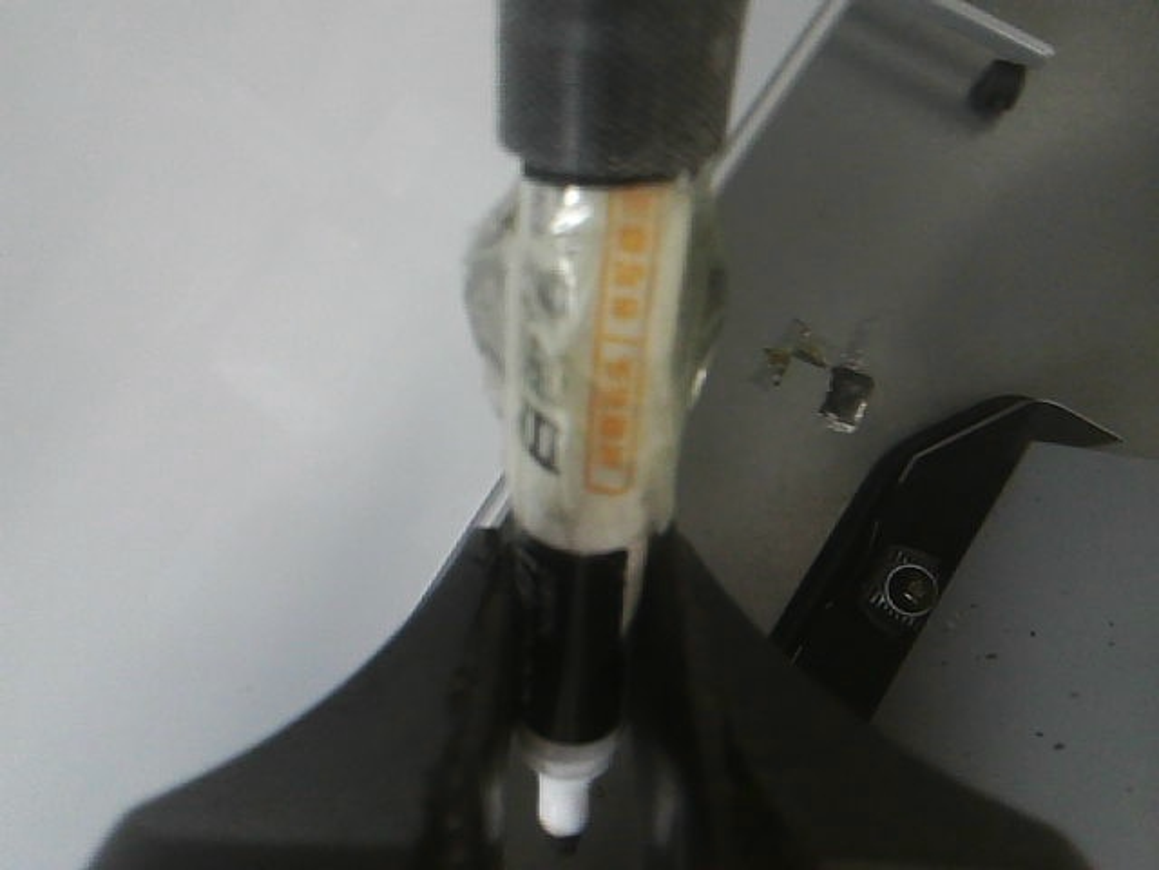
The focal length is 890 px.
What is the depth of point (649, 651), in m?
0.105
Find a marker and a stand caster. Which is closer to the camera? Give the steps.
Marker: pixel (589, 415), depth: about 9.1 cm
Stand caster: pixel (991, 82), depth: about 106.6 cm
Comparison: 9.1 < 106.6
Closer to the camera: marker
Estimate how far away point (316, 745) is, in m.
0.071
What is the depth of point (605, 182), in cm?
7.8
